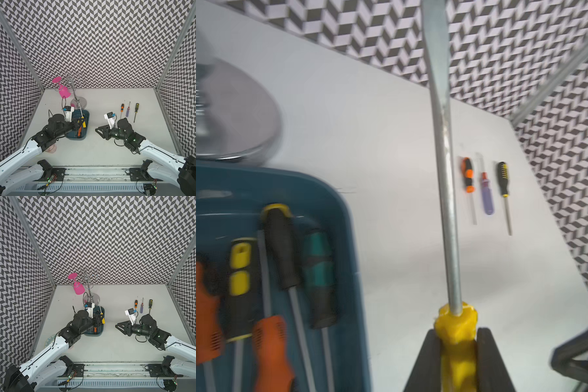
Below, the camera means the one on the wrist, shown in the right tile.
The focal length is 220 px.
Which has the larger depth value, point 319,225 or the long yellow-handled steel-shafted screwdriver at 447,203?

I'd go with point 319,225.

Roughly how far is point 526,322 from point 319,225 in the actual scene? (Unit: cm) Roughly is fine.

The distance is about 40 centimeters.

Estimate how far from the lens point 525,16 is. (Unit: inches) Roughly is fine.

Around 20 inches.

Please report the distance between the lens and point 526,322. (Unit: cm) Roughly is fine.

37 centimeters or so.

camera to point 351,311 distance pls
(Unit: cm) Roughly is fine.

Roughly 22 centimeters.

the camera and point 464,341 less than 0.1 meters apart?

Yes

